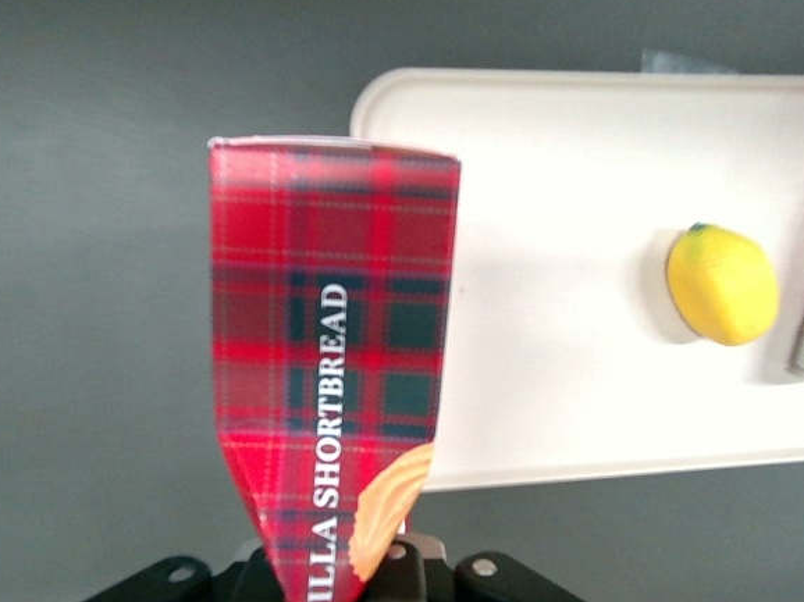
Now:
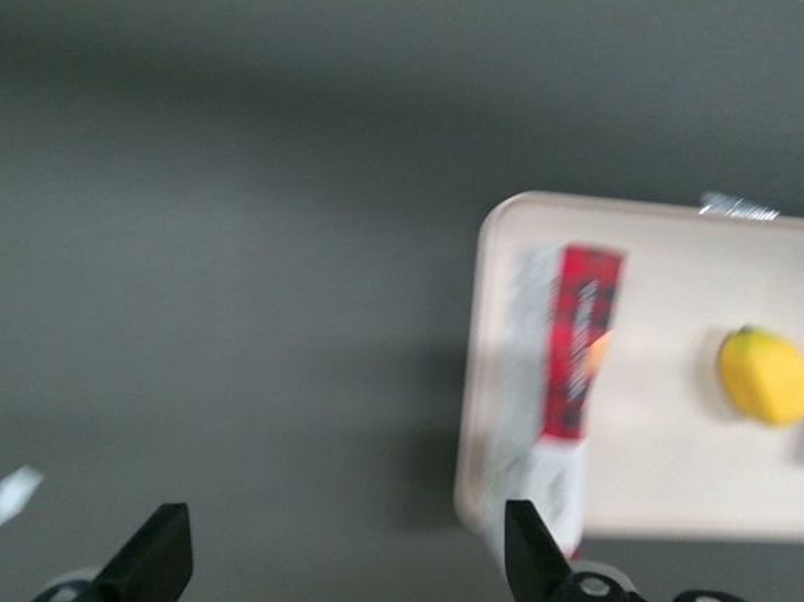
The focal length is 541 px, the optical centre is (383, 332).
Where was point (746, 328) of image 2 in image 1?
[699, 224]
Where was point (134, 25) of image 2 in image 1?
out of view
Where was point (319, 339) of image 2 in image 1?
[157, 288]
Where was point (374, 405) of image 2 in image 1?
hidden
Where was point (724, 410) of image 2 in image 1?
[673, 329]
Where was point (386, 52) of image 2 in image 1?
out of view
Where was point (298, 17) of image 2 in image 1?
out of view
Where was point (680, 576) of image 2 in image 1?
[632, 519]
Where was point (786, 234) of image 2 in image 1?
[748, 97]
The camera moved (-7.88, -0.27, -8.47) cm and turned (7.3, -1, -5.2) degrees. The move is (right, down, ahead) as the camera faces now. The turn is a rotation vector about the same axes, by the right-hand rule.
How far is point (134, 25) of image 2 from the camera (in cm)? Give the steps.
In image 1: out of view, so can't triangulate
Depth ≈ 37.0 cm
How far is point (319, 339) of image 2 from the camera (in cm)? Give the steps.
In image 1: (157, 288)
Lens distortion: small
Corrected for the turn = (157, 288) rotated by (-7.3, 1, 5.2) degrees = (171, 337)
Shift in x = 171 − 319 = -148 px
Pixels from centre = 171 − 383 = -212 px
Depth = (focal length × move right − pixels from centre × move ahead) ÷ shift = (541 × (-7.88) − (-212) × (-8.47)) ÷ (-148) = (-4263.08 − 1795.64) ÷ (-148) = -6058.72 ÷ (-148) = 40.9 cm
